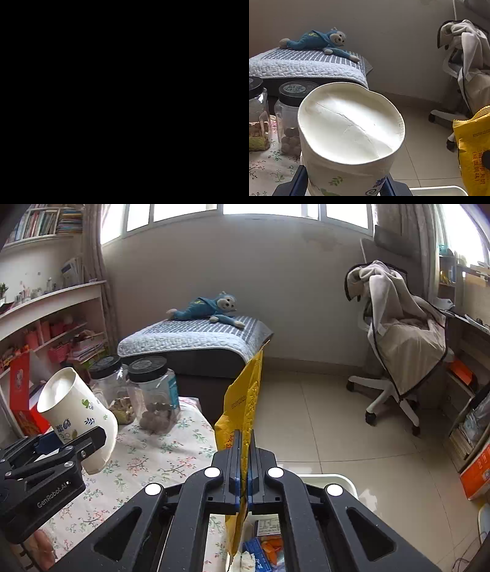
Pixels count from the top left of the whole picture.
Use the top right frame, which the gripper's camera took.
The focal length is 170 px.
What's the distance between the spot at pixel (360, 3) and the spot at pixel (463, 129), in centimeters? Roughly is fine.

Estimated: 111 cm.

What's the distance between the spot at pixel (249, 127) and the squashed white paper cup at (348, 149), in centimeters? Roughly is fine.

Estimated: 34 cm.

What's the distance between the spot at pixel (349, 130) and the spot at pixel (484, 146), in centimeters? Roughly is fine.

Estimated: 16 cm.

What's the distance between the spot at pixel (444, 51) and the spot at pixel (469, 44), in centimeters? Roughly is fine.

Estimated: 49 cm.

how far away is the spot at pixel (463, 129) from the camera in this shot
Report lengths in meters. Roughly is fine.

Approximately 0.18 m.

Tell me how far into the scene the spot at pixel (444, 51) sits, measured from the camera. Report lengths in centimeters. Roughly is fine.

It's 125 cm away.

